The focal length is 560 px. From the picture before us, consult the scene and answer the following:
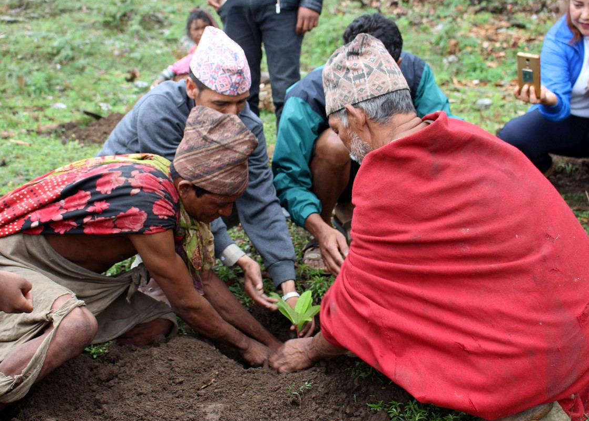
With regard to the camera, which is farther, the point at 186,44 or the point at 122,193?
the point at 186,44

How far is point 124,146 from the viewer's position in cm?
326

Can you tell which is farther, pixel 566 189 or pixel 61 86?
pixel 61 86

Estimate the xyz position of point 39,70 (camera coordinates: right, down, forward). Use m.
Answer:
(-3.26, -1.78, 7.12)

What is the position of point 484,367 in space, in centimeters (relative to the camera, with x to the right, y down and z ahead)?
(67, 55, 197)

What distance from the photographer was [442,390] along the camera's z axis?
6.65ft

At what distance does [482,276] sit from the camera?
1.99m

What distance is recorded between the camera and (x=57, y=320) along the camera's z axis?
2.24m

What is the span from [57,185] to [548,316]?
207 centimetres

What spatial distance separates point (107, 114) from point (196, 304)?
418 cm

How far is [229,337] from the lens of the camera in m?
2.84

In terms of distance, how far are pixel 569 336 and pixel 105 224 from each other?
1.88 meters

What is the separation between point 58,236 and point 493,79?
242 inches

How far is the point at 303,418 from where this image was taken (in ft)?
7.76

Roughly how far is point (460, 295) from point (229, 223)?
83.1 inches

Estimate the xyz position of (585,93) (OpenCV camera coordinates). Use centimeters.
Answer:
(220, -88, 420)

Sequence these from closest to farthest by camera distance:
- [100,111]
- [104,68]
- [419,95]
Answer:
[419,95] < [100,111] < [104,68]

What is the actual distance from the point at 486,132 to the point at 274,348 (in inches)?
62.7

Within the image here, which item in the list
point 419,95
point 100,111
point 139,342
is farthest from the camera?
point 100,111

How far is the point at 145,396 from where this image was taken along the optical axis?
2445 mm

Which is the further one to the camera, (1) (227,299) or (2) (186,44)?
(2) (186,44)

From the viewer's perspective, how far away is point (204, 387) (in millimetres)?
2574

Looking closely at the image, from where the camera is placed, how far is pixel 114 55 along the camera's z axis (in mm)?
7950
